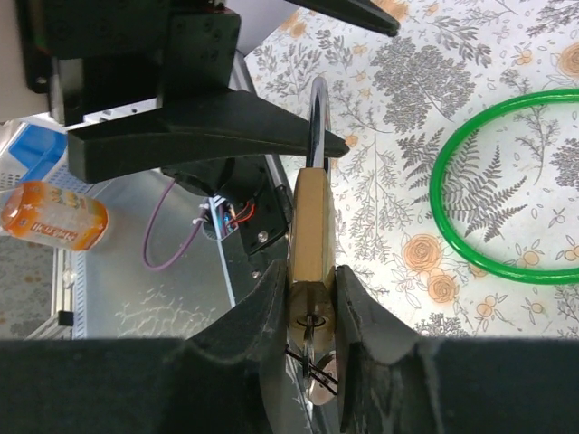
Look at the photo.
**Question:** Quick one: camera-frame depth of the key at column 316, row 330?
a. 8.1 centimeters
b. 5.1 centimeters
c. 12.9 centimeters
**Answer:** c.

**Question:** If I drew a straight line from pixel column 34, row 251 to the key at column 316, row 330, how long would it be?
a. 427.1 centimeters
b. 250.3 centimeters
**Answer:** b.

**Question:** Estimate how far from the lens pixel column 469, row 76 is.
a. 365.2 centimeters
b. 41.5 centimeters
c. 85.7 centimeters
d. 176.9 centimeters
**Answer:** b.

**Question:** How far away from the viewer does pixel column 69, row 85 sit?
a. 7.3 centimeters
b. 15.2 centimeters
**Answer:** b.

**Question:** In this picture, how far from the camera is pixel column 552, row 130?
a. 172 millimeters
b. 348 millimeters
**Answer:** b.

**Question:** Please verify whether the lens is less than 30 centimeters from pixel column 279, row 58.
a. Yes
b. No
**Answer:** b.

